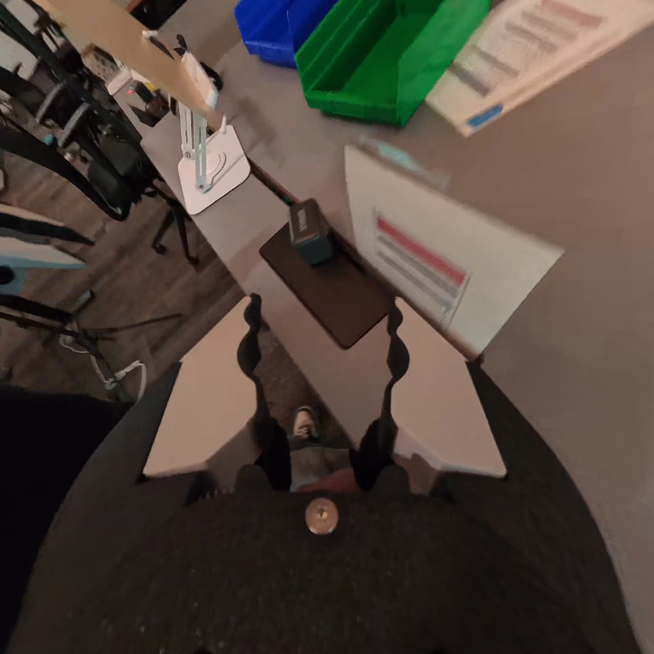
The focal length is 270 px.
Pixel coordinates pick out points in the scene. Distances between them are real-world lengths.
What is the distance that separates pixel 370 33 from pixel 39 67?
4448 mm

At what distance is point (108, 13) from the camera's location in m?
0.411

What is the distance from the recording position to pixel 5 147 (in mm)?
1059

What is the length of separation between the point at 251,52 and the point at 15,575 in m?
0.993

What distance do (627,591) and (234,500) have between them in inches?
13.66

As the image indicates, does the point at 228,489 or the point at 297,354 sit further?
the point at 297,354

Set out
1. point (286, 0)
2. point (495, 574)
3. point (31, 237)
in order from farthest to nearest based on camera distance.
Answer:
point (286, 0) → point (31, 237) → point (495, 574)

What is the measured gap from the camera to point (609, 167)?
0.327 metres

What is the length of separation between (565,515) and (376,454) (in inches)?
10.63

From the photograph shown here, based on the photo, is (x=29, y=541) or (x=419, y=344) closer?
(x=419, y=344)

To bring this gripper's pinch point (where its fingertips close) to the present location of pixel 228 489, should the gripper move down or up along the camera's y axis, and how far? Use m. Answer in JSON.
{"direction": "down", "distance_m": 0.056}

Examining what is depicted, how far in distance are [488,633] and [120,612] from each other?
0.052 meters

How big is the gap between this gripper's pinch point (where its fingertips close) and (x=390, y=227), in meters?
0.189

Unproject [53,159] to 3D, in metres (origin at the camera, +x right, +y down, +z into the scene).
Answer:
(-1.177, -0.722, 1.183)

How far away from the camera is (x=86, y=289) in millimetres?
2188

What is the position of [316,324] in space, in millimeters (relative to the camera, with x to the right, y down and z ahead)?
(-14, -4, 395)

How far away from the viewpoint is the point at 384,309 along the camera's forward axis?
365 mm

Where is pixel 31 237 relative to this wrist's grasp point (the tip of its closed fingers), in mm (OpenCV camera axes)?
(-294, -74, 122)

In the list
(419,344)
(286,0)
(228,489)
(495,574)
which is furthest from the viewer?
(286,0)

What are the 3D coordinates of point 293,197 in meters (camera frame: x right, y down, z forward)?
(-0.062, -0.239, 0.508)

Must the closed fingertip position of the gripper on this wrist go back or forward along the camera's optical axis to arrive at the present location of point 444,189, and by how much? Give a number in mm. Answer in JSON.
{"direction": "forward", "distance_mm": 242}

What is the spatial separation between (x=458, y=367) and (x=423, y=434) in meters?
0.031

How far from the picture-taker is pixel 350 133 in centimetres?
50.5

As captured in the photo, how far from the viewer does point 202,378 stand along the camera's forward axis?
0.084m

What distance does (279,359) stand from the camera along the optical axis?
4.350ft

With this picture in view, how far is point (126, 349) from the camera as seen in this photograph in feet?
5.780
